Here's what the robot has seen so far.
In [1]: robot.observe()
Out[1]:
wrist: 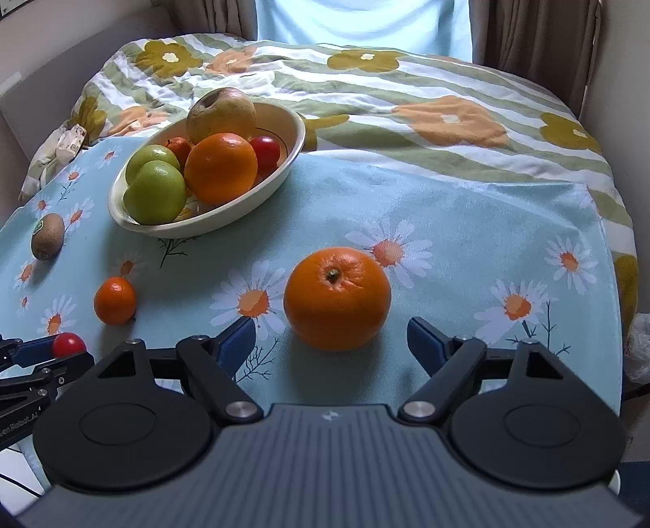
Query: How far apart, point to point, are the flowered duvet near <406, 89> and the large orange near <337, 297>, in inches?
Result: About 31.5 inches apart.
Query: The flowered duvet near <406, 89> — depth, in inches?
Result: It's roughly 29.4 inches from the lens.
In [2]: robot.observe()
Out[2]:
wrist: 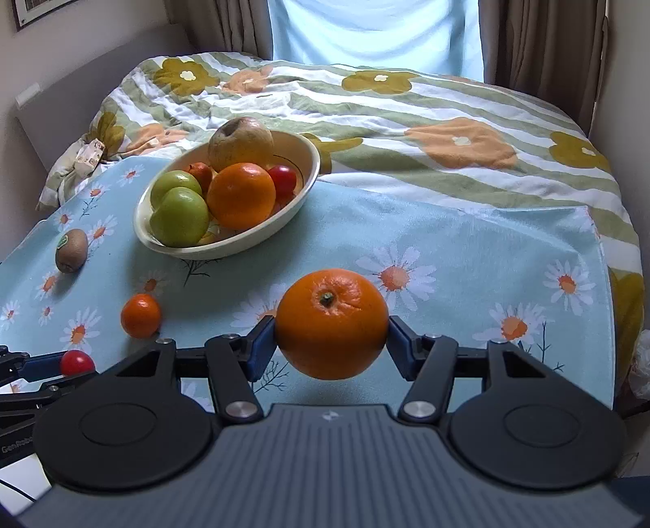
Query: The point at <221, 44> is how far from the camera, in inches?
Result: The camera is 51.9 inches from the point at <221, 44>.
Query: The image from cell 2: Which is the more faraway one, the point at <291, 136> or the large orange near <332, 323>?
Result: The point at <291, 136> is the more distant one.
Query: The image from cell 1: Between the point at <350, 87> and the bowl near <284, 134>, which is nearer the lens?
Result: The bowl near <284, 134> is nearer.
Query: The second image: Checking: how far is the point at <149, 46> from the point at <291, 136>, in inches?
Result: ~60.2 inches
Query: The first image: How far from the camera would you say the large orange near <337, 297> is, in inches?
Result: Roughly 5.5 inches.
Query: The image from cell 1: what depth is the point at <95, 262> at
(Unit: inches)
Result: 8.8 inches, roughly.
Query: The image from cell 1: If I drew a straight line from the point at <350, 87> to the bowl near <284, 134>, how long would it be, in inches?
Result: About 24.2 inches, straight-line.
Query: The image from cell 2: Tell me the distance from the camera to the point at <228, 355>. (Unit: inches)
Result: 3.3 inches, roughly.
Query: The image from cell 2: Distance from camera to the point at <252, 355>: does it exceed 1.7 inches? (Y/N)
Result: Y
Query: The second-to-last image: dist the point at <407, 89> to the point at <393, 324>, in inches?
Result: My estimate is 30.9 inches.
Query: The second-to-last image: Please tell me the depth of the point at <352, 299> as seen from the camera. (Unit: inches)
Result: Approximately 5.5 inches.
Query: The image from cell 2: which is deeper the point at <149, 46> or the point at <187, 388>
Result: It would be the point at <149, 46>.
